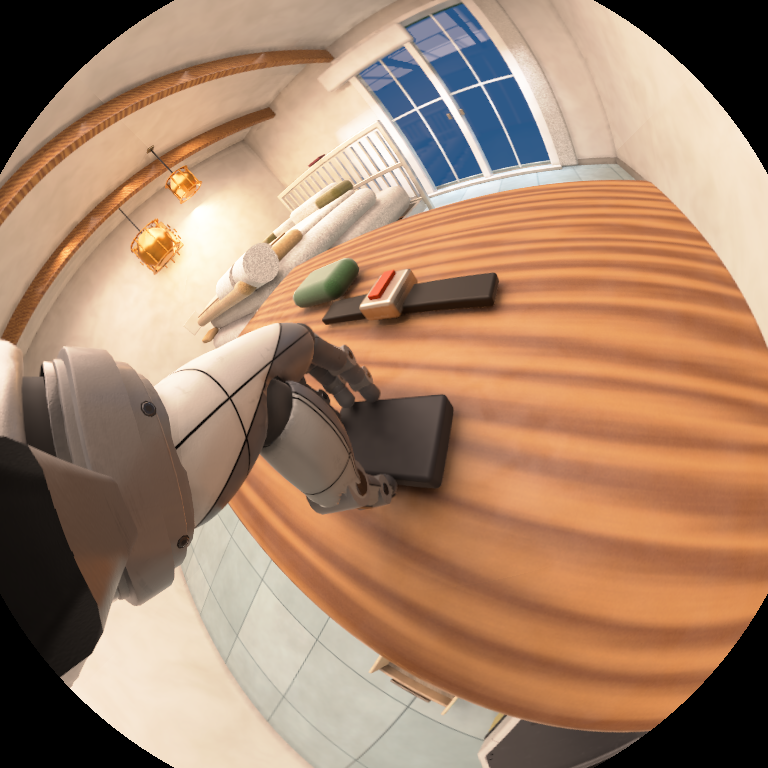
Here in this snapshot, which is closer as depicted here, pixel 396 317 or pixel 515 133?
pixel 396 317

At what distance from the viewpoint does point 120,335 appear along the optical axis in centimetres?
230.1

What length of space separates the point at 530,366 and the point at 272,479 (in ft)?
0.912

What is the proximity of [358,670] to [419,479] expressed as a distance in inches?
45.27

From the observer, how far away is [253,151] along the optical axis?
3220mm

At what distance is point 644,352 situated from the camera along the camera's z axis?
12.5 cm

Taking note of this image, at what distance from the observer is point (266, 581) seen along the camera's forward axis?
1047mm

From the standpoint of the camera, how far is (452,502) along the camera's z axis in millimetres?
156

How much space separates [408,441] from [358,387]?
0.058 m

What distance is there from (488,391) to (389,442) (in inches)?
3.28

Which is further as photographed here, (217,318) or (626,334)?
(217,318)

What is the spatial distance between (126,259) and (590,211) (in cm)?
466.6

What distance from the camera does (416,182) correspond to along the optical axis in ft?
7.351

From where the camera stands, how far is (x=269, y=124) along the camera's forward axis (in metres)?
2.651

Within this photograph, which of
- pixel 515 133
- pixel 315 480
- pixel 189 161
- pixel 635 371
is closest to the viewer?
pixel 315 480

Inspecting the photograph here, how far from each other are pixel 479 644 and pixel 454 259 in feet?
1.291

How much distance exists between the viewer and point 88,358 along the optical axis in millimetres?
29

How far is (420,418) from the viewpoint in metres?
0.181

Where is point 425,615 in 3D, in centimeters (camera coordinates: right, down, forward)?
(2.5, 14.2, 11.7)

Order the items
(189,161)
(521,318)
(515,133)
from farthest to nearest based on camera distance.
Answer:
(189,161) > (515,133) > (521,318)

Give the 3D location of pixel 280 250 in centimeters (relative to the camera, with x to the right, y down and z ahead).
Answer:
(-65.9, -85.0, 144.3)

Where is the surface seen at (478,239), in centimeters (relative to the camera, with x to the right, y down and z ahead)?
(13.5, -20.7, 32.2)

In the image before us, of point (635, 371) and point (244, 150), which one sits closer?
point (635, 371)
